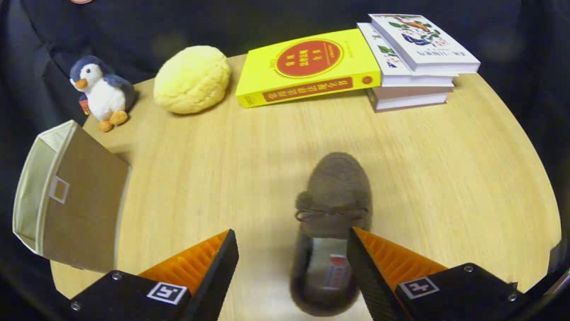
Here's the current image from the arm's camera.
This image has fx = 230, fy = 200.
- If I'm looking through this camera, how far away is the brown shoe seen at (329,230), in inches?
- Depth: 8.6 inches.
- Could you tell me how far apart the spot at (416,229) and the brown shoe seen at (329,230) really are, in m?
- 0.141 meters or so.
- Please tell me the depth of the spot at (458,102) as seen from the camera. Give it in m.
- About 0.348 meters.
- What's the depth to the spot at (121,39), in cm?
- Depth: 52.4 centimeters.
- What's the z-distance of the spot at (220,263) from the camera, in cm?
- 11.2 centimeters, roughly.
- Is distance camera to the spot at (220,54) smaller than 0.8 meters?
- yes
